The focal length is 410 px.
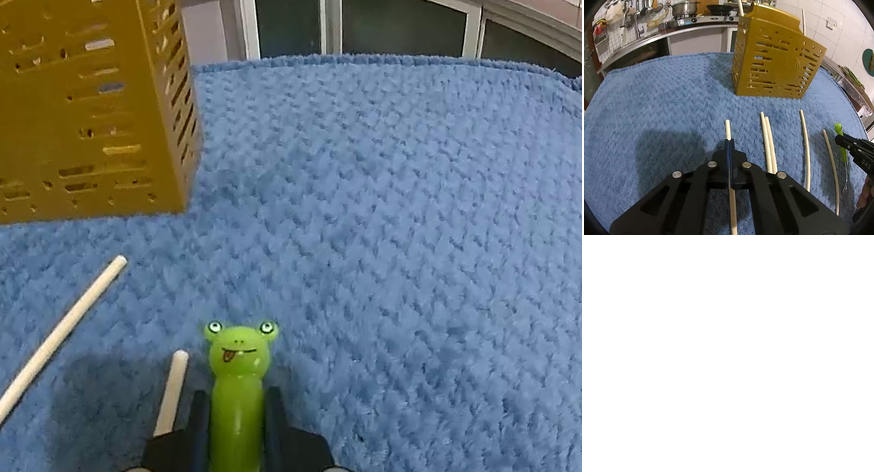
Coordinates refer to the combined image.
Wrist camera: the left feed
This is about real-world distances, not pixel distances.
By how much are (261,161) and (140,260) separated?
0.312 feet

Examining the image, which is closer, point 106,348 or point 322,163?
point 106,348

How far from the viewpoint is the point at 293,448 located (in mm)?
84

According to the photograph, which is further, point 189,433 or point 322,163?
point 322,163

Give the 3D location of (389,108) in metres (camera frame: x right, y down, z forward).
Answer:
(0.074, -0.096, 0.292)

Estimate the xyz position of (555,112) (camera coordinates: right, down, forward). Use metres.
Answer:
(0.247, -0.122, 0.314)

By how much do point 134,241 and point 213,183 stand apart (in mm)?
57

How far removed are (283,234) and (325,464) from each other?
12.9cm

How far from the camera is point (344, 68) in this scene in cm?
34.5

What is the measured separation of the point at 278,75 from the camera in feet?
1.091

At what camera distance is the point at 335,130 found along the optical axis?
10.48 inches

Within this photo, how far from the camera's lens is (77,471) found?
0.114 metres

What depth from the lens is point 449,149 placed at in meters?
0.254

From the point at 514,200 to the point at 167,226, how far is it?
19.8 centimetres

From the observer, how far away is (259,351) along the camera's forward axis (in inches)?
4.58

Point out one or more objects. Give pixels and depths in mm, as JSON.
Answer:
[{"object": "green frog-head handle", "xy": [236, 443], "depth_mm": 100}]

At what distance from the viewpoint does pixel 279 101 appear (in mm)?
298

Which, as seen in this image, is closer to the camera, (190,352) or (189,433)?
(189,433)
